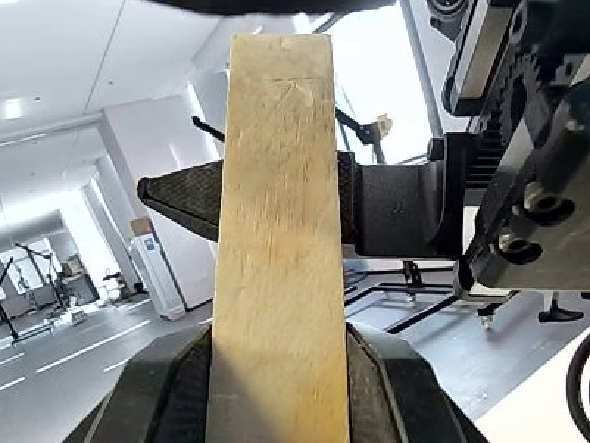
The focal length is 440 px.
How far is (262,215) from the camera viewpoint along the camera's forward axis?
0.100 m

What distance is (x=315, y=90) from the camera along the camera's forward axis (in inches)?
4.63

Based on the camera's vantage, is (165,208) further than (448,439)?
Yes

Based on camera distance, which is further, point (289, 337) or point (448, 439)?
point (289, 337)

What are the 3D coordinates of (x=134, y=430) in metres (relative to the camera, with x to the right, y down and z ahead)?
(-0.022, 0.028, 0.057)

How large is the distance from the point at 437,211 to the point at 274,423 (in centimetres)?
9.3

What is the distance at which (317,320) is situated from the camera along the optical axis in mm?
88

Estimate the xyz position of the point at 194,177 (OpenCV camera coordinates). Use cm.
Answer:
(-3.5, -1.5, 16.1)

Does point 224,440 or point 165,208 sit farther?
point 165,208

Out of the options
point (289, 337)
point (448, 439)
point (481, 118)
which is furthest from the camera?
point (481, 118)

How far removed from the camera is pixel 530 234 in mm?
70

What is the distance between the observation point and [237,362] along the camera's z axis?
8.3cm

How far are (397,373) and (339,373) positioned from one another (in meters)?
0.017

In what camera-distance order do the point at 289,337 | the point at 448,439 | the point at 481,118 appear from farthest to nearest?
the point at 481,118
the point at 289,337
the point at 448,439

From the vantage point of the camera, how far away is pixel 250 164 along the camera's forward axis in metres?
0.107

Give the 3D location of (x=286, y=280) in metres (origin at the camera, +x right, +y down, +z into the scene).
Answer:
(-0.002, 0.012, 0.092)

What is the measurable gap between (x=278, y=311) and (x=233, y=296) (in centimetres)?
1.0

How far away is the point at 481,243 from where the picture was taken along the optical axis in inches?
3.11

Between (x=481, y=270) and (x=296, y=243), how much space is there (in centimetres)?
3.8

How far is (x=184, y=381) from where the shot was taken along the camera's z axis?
0.069 metres

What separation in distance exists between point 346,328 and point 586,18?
0.060 meters

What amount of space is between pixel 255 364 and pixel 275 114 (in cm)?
6.1

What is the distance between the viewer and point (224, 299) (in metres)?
0.090
